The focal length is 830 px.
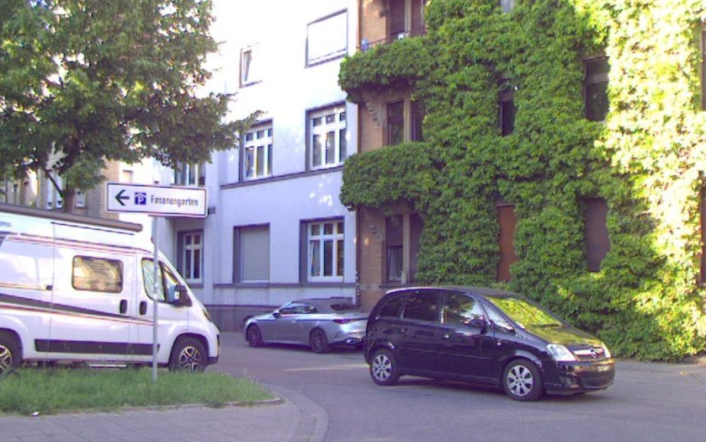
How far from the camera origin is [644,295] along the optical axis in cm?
1958

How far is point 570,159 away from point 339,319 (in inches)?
273

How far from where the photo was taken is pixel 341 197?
84.0 feet

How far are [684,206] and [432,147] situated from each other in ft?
22.9

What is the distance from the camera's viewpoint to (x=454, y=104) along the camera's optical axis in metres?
23.4

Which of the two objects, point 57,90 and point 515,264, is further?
point 515,264

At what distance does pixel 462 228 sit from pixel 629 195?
443 cm

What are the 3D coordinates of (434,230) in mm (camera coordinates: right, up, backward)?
(2267, -282, -24004)

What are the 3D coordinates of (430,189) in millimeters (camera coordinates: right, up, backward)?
(2129, 811, -23749)

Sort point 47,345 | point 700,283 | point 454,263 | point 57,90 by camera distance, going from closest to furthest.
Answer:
point 47,345 → point 57,90 → point 700,283 → point 454,263

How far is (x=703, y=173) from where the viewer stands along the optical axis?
754 inches

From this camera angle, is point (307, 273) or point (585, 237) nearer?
point (585, 237)

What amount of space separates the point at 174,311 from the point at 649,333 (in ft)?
36.9

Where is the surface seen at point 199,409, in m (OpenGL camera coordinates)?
(-1.84, -2.16, -9.66)

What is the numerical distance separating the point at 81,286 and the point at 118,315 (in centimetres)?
79

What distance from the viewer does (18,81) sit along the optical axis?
15514mm

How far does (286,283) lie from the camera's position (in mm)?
28972

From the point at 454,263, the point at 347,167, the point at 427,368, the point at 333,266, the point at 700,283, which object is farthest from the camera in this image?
the point at 333,266

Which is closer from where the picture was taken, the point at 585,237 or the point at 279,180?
the point at 585,237

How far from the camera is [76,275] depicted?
41.2 feet

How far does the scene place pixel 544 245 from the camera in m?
21.1

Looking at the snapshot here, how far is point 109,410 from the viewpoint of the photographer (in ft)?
30.3

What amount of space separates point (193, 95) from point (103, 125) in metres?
2.10
